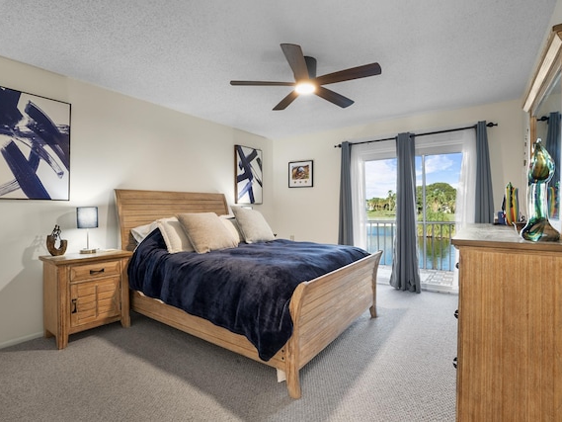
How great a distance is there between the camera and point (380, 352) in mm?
2497

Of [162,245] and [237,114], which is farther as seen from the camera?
[237,114]

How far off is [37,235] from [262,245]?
2238 millimetres

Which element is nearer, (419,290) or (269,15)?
(269,15)

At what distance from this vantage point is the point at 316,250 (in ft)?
9.85

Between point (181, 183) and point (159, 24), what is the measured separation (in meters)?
2.27

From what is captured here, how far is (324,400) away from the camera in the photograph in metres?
1.86

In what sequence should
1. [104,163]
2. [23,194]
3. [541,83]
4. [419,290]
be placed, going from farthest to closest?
[419,290], [104,163], [23,194], [541,83]

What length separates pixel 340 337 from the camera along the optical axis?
2.79 m

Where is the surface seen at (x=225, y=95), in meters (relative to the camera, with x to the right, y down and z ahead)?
(-0.66, -1.38, 3.51)

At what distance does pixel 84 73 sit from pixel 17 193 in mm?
1323

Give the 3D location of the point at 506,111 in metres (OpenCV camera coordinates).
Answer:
(2.87, -1.27, 3.75)

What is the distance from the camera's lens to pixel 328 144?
5.18m

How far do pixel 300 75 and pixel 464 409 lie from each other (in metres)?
2.38

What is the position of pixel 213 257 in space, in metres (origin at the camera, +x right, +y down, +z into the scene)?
(-0.61, 0.42, 2.67)

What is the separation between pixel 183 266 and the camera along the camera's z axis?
2.59 m

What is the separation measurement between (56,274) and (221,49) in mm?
2417

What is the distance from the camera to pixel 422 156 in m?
4.48

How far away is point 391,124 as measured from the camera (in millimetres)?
4568

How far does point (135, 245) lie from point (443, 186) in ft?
14.5

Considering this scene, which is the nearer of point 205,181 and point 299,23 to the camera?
point 299,23

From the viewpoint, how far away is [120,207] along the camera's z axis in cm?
337

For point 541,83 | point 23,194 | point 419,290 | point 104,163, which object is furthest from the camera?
point 419,290
